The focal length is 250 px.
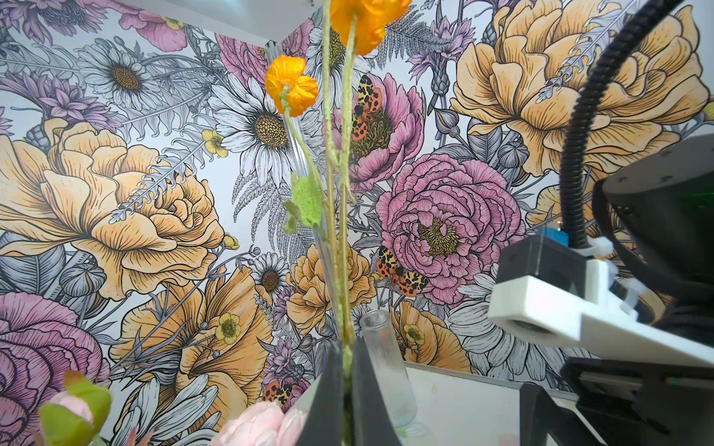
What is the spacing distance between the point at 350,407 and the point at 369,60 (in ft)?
2.31

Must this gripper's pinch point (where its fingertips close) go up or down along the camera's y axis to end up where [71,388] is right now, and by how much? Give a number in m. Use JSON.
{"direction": "down", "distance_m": 0.036}

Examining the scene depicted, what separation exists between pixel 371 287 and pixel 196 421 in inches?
19.59

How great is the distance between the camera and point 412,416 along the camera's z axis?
20.37 inches

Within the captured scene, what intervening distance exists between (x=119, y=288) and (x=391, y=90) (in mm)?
681

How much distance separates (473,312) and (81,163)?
0.85m

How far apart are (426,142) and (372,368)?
1.922 ft

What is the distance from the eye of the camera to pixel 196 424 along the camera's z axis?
1.628 ft

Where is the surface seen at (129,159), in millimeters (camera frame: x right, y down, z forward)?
(-425, -101, 488)

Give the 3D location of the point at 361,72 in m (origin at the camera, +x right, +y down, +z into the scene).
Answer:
(0.035, -0.348, 0.655)

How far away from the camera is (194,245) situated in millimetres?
550

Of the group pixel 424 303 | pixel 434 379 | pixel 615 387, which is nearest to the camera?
pixel 615 387

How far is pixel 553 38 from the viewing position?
0.44 metres

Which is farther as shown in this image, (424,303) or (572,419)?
(424,303)

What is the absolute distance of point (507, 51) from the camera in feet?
1.57

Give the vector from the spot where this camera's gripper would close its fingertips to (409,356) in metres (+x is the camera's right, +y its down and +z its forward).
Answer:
(0.185, 0.345, 0.651)

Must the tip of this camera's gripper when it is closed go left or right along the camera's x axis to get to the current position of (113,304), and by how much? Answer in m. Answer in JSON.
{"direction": "left", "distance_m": 0.407}

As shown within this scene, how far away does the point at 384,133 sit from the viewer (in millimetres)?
652

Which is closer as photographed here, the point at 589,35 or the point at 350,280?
the point at 589,35

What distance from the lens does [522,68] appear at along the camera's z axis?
471mm

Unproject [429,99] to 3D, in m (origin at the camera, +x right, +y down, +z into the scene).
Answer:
(0.188, -0.247, 0.574)

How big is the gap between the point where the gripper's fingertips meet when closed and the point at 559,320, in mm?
104

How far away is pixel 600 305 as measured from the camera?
123mm

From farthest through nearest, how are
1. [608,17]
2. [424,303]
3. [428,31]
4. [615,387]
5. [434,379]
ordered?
[424,303], [434,379], [428,31], [608,17], [615,387]

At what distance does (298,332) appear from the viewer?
2.368 ft

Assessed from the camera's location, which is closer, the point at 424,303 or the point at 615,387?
the point at 615,387

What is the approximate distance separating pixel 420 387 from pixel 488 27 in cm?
73.4
